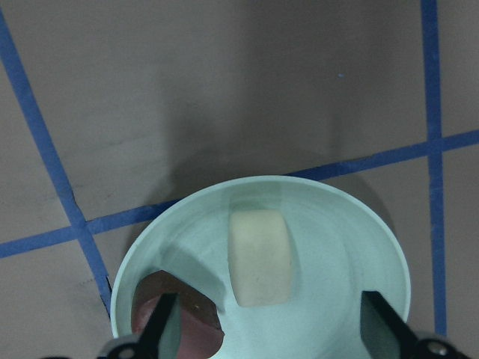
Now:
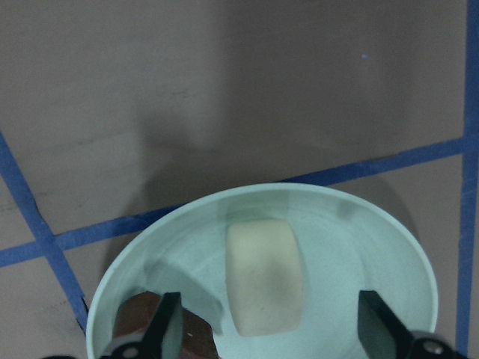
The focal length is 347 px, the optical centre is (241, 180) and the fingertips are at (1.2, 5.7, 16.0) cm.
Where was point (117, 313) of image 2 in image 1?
[136, 288]
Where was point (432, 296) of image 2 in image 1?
[405, 278]
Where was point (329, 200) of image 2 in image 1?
[315, 192]
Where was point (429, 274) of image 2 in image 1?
[402, 259]
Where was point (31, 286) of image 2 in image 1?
[64, 266]
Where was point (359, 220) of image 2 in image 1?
[341, 211]
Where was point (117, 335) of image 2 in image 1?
[135, 306]
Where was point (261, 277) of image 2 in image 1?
[257, 257]
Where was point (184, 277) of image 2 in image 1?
[193, 260]
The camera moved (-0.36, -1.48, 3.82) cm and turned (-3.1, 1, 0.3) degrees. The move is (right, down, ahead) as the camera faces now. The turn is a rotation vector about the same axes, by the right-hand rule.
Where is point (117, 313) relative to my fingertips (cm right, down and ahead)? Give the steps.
In image 1: (136, 288)
Lens distortion: small
Without the rotation = (136, 288) rotated by (3.1, -1, -0.3) degrees = (132, 269)
Parallax in y = 269 - 313 = -44 px
Pixels from centre = 269 - 180 = 89 px
Depth = (focal length * move down - pixels from centre * move ahead) / parallax = (347 * (-1.48) - 89 * 3.82) / (-44) = (-513.56 - 339.98) / (-44) = -853.54 / (-44) = 19.4 cm
Right of the camera = (x - centre x) * depth / focal length = (117 - 241) * 19.4 / 347 = -6.9 cm
Down from the camera = (y - centre y) * depth / focal length = (313 - 180) * 19.4 / 347 = 7.4 cm
From the fingertips = (right, down, depth) - fingertips = (-6.9, 7.4, 19.4) - (1.2, 5.7, 16.0) = (-8.1, 1.7, 3.4) cm
Between the fingers? no
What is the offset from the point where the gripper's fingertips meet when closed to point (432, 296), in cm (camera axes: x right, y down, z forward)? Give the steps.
In image 1: (405, 278)
Lens distortion: small
Without the rotation = (405, 278) rotated by (3.1, -1, -0.3) degrees = (396, 256)
Parallax in y = 256 - 296 = -40 px
Pixels from centre = 256 - 180 = 76 px
Depth = (focal length * move down - pixels from centre * move ahead) / parallax = (347 * (-1.48) - 76 * 3.82) / (-40) = (-513.56 - 290.32) / (-40) = -803.88 / (-40) = 20.1 cm
Right of the camera = (x - centre x) * depth / focal length = (432 - 241) * 20.1 / 347 = 11.1 cm
Down from the camera = (y - centre y) * depth / focal length = (296 - 180) * 20.1 / 347 = 6.7 cm
From the fingertips = (right, down, depth) - fingertips = (11.1, 6.7, 20.1) - (1.2, 5.7, 16.0) = (9.9, 1.0, 4.1) cm
Between the fingers? no
